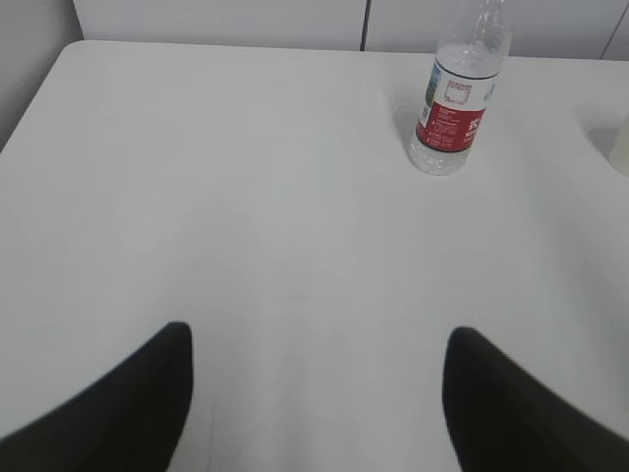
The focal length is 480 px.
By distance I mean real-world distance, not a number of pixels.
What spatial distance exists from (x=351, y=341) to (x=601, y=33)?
2.313 feet

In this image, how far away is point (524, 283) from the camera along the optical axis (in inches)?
16.98

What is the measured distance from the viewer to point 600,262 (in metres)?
0.453

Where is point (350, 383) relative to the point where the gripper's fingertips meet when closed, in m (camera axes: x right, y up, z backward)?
(0.024, -0.090, -0.239)

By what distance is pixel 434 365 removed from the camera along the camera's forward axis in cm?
37.3

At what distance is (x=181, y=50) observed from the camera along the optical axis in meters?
0.667

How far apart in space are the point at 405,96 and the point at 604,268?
12.09 inches

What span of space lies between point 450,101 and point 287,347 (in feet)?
0.874

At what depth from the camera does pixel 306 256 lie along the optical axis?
43.8 cm

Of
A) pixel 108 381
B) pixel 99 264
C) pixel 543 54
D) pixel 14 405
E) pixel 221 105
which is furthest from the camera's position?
pixel 543 54

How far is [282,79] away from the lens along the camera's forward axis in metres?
0.635

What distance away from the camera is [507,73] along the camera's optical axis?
0.677m

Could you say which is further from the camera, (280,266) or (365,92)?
(365,92)

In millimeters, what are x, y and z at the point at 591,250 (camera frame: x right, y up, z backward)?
(262, -29, -462)

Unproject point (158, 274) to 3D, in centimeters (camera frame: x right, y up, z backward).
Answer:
(-13.3, -4.7, -41.5)

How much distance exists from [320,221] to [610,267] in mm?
270

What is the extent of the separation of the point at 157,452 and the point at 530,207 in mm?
476

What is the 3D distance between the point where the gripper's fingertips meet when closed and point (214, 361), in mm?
268

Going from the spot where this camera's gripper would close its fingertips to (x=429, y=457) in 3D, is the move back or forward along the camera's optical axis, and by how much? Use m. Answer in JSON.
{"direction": "forward", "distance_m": 0.208}

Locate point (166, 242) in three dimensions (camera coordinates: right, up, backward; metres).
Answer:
(-0.134, -0.020, -0.439)

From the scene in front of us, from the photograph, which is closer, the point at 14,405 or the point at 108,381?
the point at 108,381

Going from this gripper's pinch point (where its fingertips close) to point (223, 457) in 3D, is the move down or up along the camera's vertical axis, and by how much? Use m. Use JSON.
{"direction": "down", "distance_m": 0.125}

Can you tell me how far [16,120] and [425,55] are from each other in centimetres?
54.2

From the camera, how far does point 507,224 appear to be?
18.87 inches

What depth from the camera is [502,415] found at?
0.290ft

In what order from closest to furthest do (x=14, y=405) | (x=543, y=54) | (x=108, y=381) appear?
(x=108, y=381) → (x=14, y=405) → (x=543, y=54)

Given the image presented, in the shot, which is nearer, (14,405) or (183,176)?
(14,405)
